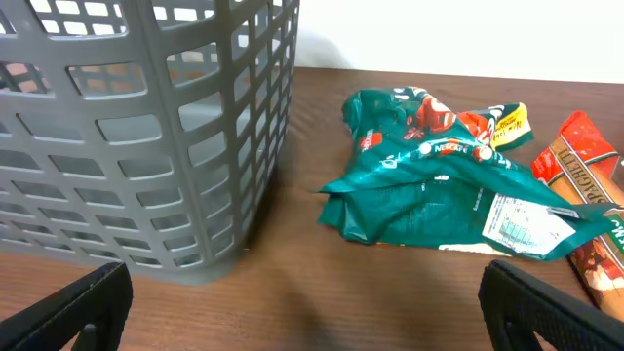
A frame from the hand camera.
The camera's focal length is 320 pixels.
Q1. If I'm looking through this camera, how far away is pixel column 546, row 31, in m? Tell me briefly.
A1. The scene depth at pixel column 546, row 31 is 0.526 meters.

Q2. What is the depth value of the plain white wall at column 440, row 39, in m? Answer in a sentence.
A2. From the lens, the plain white wall at column 440, row 39 is about 0.551 meters away.

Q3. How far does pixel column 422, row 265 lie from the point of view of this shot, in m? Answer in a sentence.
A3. Looking through the camera, pixel column 422, row 265 is about 0.276 meters away.

